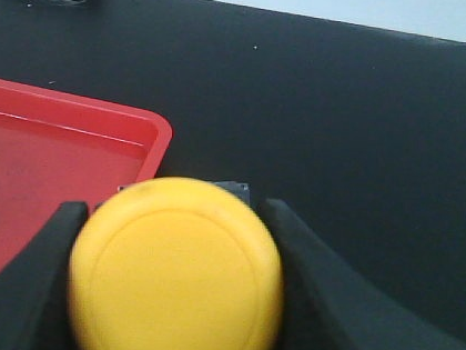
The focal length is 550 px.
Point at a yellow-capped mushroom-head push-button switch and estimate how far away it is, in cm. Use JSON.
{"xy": [175, 289], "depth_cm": 8.7}
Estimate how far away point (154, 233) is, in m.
0.096
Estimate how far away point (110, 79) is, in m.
0.675
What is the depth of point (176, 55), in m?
0.731
